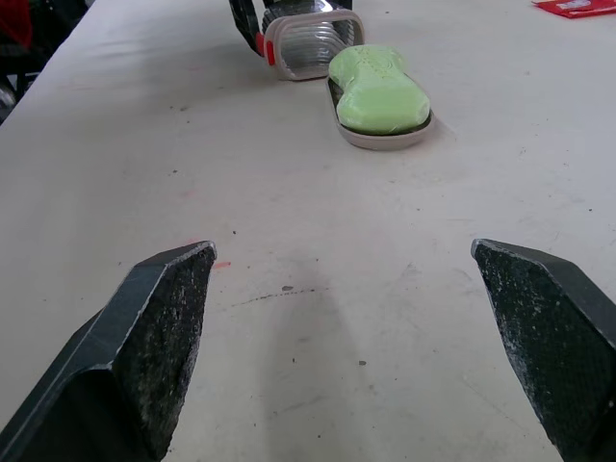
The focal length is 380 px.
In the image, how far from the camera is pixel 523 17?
1.264ft

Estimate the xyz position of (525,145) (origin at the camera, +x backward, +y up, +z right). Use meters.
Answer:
(-0.200, 0.046, 0.115)

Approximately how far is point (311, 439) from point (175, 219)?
0.359 feet

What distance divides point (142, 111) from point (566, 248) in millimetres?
257

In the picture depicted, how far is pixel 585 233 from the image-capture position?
0.485ft

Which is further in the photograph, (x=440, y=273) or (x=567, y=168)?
(x=567, y=168)

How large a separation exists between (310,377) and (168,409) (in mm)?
49

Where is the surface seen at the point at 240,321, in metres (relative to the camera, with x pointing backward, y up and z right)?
(-0.127, -0.030, -0.023)

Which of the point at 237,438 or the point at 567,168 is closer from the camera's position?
the point at 237,438

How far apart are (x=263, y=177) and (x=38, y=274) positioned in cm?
10.3

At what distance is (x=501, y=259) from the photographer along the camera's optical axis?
8.7 cm

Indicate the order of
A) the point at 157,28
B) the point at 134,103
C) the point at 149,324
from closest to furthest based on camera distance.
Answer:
the point at 149,324, the point at 134,103, the point at 157,28

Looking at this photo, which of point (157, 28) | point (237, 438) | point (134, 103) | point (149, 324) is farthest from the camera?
point (157, 28)

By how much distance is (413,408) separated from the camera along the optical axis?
4.06 inches

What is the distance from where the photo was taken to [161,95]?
27.5cm

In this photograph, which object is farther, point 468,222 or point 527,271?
point 468,222

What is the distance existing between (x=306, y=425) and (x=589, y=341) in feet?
0.23

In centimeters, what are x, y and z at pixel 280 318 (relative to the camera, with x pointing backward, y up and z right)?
(-12.7, -2.9, -1.0)

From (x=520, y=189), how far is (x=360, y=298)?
0.10 meters

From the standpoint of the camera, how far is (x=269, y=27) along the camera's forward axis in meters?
0.26

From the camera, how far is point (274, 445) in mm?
98

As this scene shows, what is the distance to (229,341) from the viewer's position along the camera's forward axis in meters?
0.12

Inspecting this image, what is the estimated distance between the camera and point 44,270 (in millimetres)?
149
